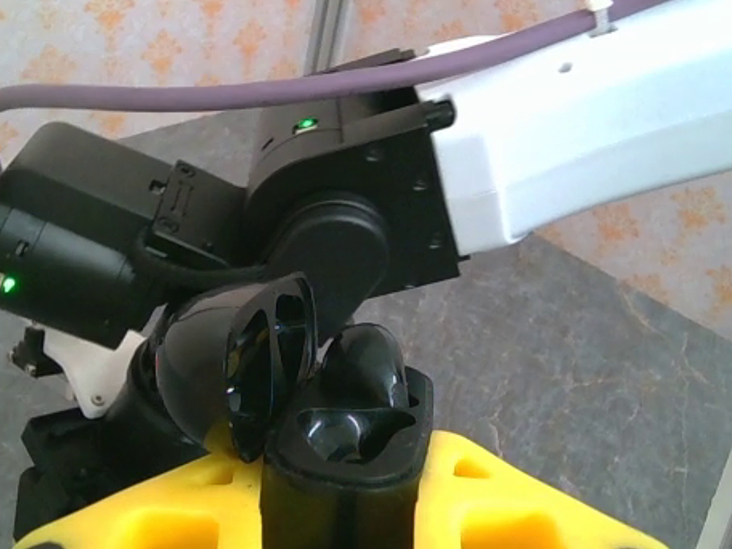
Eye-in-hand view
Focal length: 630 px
camera-nearest of the surface at x=559, y=349 and the black charging case located at x=333, y=472	black charging case located at x=333, y=472
camera-nearest of the surface at x=333, y=540 and the surface at x=58, y=424	surface at x=333, y=540
camera-nearest of the surface at x=256, y=34 and the surface at x=256, y=500	surface at x=256, y=500
camera-nearest of the surface at x=53, y=73 and the surface at x=445, y=429	surface at x=445, y=429
